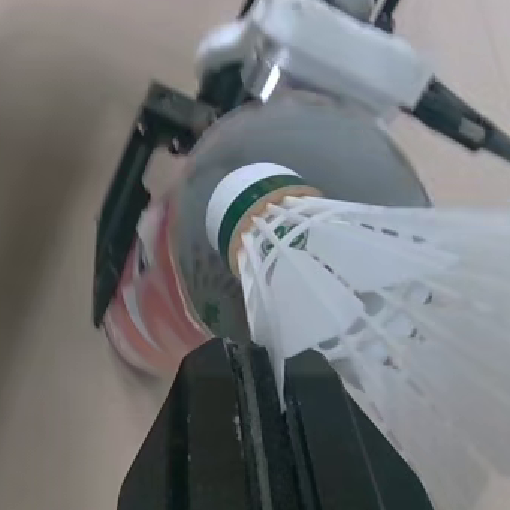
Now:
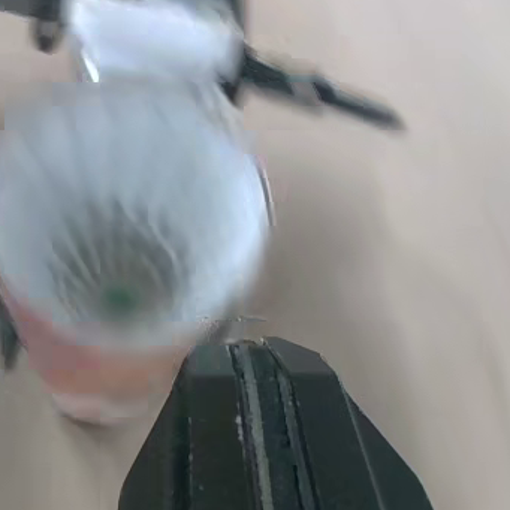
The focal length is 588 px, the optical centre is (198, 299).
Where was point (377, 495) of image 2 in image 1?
on the gripper
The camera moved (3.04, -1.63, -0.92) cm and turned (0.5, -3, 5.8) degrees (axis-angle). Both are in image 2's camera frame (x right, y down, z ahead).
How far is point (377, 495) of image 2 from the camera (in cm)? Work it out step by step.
Match in image 1: it moves with the camera, so can't triangulate
Depth ≈ 6.1 cm
